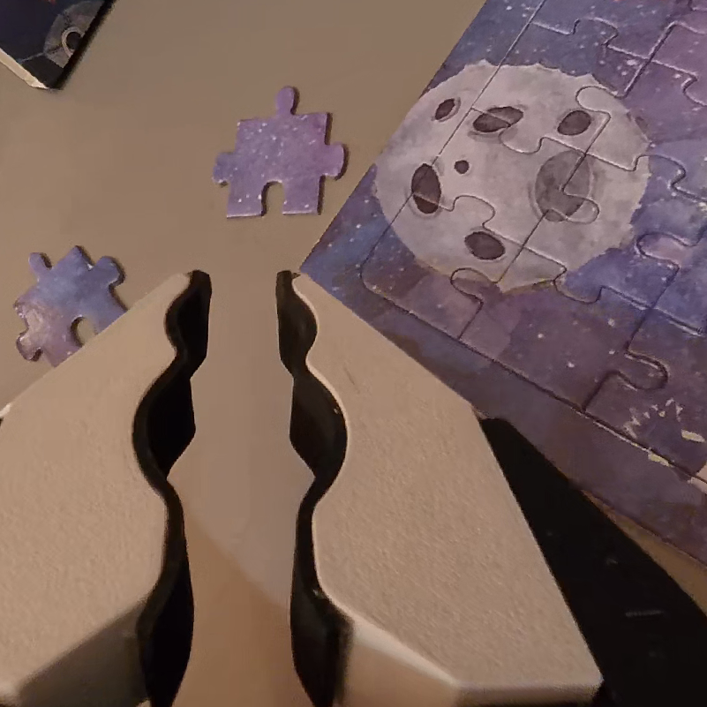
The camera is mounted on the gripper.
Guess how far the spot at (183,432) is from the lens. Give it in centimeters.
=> 9.9
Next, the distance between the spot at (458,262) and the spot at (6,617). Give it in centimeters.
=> 13.6
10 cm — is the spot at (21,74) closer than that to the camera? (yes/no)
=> No.
